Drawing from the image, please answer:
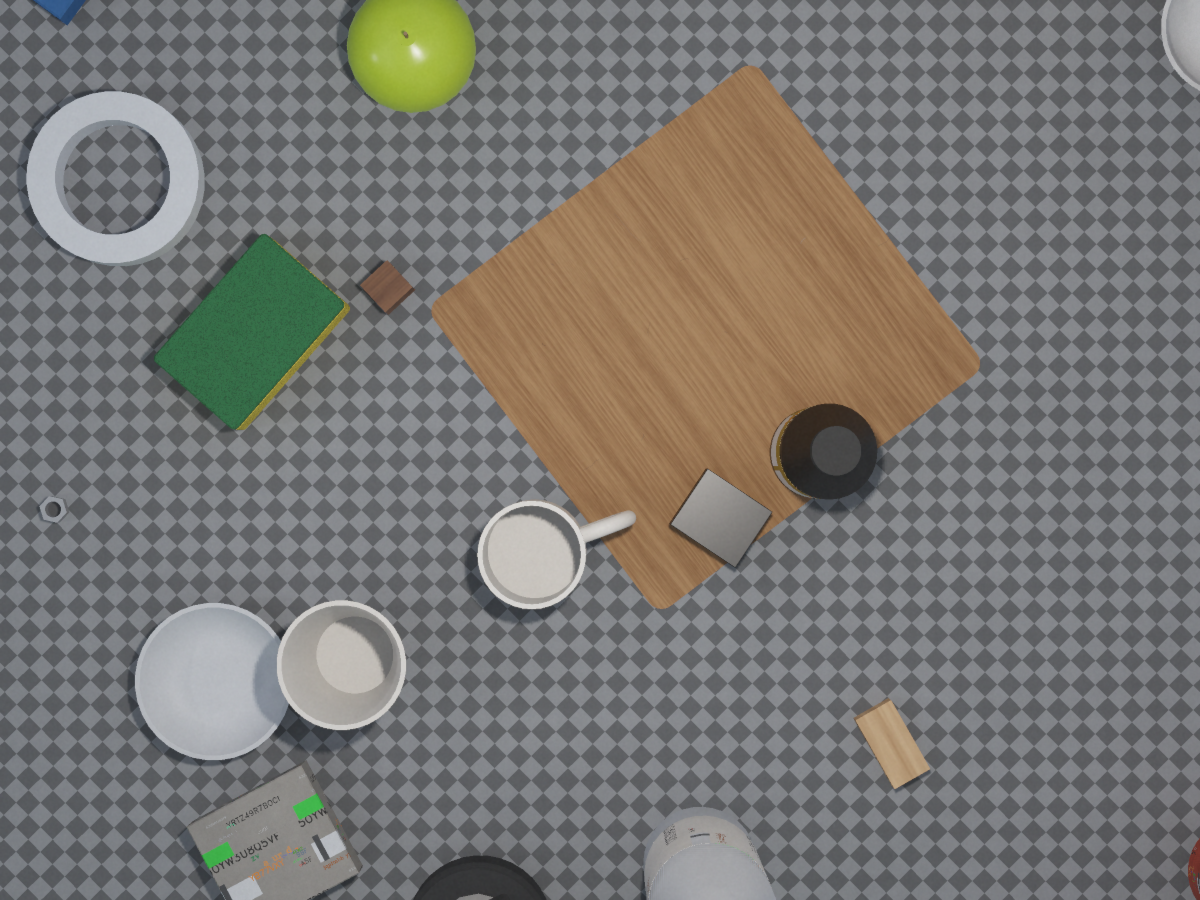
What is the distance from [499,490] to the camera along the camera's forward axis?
1543 mm

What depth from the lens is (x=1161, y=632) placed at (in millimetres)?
1543

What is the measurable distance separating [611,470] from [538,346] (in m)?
0.096

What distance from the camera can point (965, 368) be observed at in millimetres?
1543

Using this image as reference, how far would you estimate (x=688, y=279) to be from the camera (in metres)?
1.544

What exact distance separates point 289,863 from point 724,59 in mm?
605

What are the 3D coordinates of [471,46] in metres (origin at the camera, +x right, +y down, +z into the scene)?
(-0.083, -0.261, 1.494)

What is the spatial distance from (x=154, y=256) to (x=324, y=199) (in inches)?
4.68

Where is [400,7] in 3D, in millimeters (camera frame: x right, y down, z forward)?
(-127, -282, 1472)

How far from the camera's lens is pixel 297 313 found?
1.505 metres

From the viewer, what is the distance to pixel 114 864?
5.056ft

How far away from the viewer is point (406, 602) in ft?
5.061

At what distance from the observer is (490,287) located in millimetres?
1544

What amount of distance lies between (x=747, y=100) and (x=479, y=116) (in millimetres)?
180
